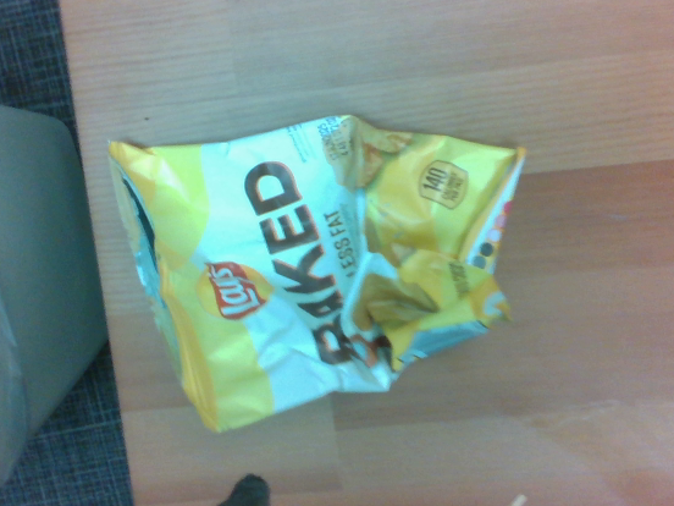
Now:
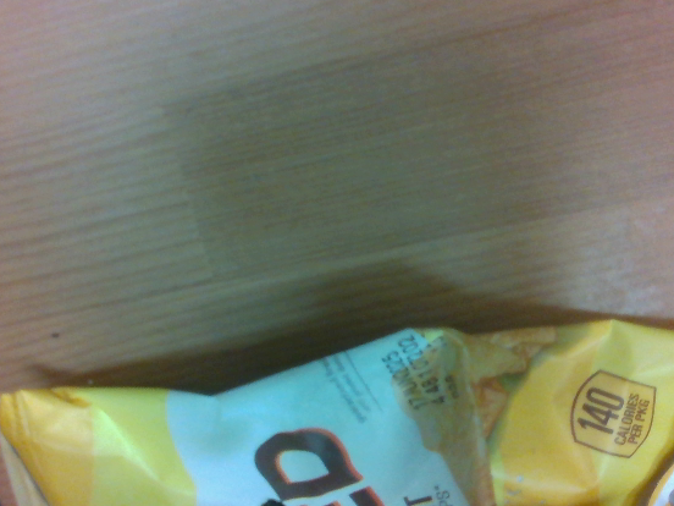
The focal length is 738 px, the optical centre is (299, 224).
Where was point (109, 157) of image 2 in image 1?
[194, 18]
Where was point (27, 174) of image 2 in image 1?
[151, 23]
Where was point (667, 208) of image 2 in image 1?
[479, 79]
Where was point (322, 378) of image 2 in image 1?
[285, 133]
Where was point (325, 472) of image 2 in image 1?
[282, 191]
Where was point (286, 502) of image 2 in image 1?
[259, 216]
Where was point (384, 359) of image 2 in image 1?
[318, 127]
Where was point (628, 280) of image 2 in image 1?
[459, 119]
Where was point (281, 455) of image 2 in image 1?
[259, 179]
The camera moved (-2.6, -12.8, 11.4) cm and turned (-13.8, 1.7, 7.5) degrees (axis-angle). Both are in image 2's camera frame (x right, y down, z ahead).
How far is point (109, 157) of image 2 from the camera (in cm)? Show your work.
Same point in image 1: (194, 18)
Lens distortion: small
Corrected for the turn = (194, 18) rotated by (13.8, -1.7, -7.5) degrees = (118, -173)
Shift in y = -173 − 157 = -330 px
Pixels from centre = -173 − 224 = -397 px
Depth = (focal length × move down − pixels from centre × move ahead) / shift = (738 × (-12.8) − (-397) × 11.4) / (-330) = (-9446.4 − (-4525.8)) / (-330) = -4920.6 / (-330) = 14.9 cm
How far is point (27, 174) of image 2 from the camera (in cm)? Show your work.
Same point in image 1: (151, 23)
Lens distortion: small
Corrected for the turn = (151, 23) rotated by (13.8, -1.7, -7.5) degrees = (72, -161)
Shift in y = -161 − 174 = -335 px
Pixels from centre = -161 − 224 = -385 px
Depth = (focal length × move down − pixels from centre × move ahead) / shift = (738 × (-12.8) − (-385) × 11.4) / (-335) = (-9446.4 − (-4389)) / (-335) = -5057.4 / (-335) = 15.1 cm
